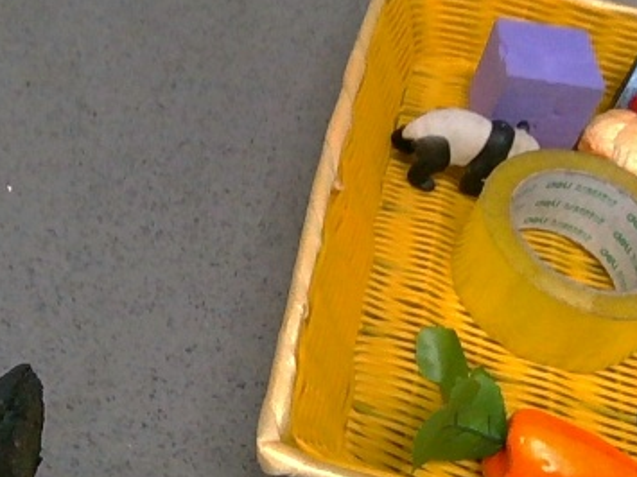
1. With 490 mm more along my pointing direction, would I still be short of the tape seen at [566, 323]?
No.
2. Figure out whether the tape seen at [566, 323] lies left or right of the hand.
Hmm, right.
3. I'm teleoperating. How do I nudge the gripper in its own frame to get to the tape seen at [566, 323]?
It's 130 mm right, 126 mm down and 197 mm forward.
